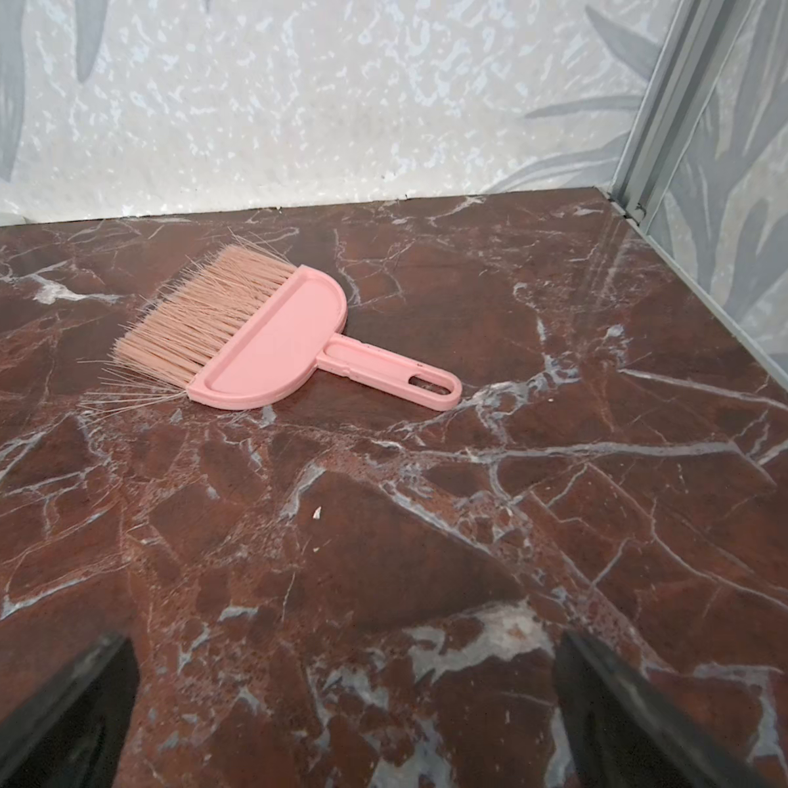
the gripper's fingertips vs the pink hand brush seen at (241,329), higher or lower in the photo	lower
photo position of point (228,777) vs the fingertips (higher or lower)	lower
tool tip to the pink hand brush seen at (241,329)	20.3 cm
